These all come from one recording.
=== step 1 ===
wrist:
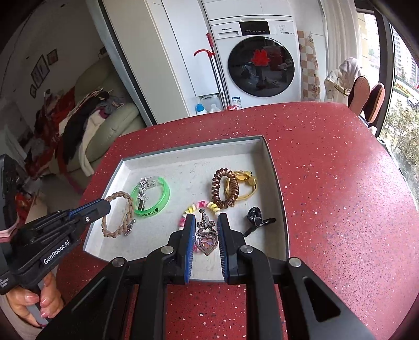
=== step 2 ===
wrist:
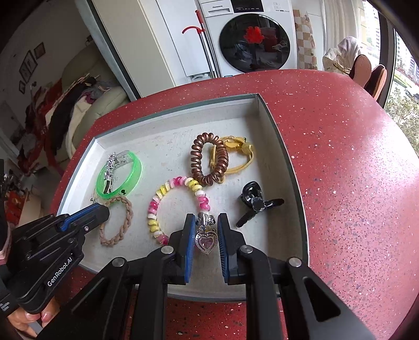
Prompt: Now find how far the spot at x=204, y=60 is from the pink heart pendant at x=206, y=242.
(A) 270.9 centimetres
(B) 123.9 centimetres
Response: (B)

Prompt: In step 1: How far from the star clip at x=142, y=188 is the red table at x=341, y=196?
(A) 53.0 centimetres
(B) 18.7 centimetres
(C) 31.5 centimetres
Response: (C)

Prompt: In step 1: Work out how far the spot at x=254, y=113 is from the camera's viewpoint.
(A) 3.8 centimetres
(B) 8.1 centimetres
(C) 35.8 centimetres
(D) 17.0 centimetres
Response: (C)

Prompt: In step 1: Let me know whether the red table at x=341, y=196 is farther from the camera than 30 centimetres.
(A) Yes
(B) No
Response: (B)

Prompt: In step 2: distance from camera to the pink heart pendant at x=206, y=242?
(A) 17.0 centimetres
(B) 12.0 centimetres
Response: (B)

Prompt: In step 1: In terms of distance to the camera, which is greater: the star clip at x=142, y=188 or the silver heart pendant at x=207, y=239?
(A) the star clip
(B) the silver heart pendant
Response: (A)

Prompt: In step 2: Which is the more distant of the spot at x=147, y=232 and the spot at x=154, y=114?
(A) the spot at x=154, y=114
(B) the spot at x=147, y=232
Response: (A)

